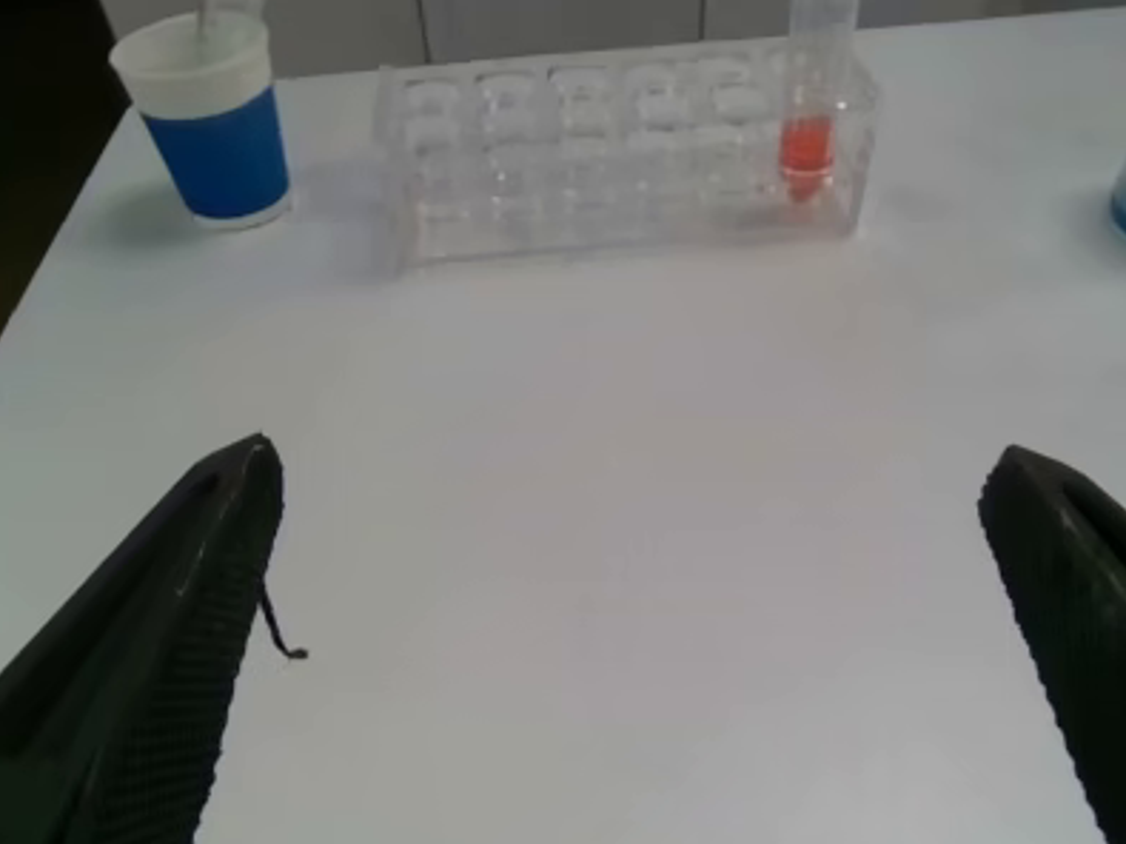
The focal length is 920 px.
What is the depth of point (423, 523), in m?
0.36
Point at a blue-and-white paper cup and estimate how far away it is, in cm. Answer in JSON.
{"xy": [198, 75], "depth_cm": 44.0}
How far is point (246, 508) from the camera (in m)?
0.11
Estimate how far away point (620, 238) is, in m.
0.47
